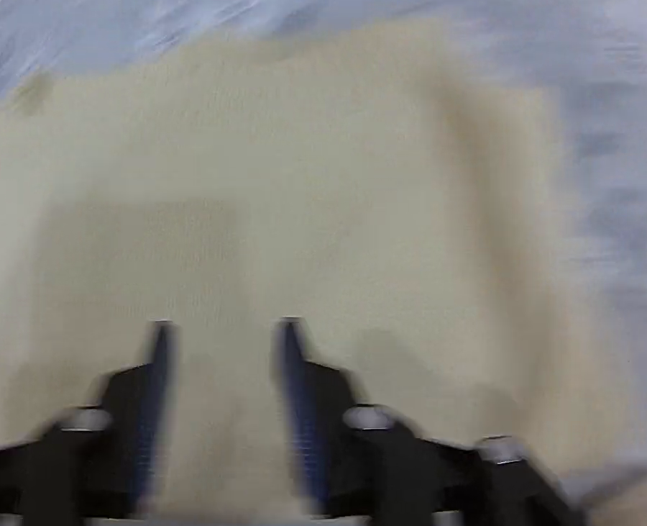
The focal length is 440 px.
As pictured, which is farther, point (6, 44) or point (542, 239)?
point (6, 44)

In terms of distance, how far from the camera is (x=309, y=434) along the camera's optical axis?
0.085 metres

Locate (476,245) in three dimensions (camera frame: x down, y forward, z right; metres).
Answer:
(-0.008, 0.222, 0.080)

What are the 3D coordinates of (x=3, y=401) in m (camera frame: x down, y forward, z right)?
(0.087, 0.204, -0.182)

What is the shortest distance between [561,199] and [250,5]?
270 millimetres

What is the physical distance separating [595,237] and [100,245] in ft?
0.923

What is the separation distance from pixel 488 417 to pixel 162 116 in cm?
25.4

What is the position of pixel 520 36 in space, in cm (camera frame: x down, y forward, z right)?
(-15.9, 27.7, 15.5)

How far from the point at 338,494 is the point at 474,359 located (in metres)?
0.149

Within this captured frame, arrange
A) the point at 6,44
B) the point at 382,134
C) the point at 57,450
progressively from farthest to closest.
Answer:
the point at 6,44 > the point at 382,134 > the point at 57,450

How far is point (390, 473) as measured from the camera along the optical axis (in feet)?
0.231

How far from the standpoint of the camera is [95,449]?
69 millimetres

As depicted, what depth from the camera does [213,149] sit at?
0.246m

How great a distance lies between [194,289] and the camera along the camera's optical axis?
21.7 centimetres

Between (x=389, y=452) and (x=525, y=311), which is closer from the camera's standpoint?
(x=389, y=452)

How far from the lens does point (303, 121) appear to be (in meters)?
0.249

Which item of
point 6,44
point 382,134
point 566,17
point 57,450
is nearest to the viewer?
point 57,450

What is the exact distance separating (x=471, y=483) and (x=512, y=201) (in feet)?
0.622

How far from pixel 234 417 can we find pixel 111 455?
13.4 centimetres

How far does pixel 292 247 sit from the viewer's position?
0.223m

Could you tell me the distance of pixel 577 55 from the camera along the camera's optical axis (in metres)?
0.269

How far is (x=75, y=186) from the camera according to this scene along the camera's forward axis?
0.805 ft

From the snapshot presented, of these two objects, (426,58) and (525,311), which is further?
(426,58)
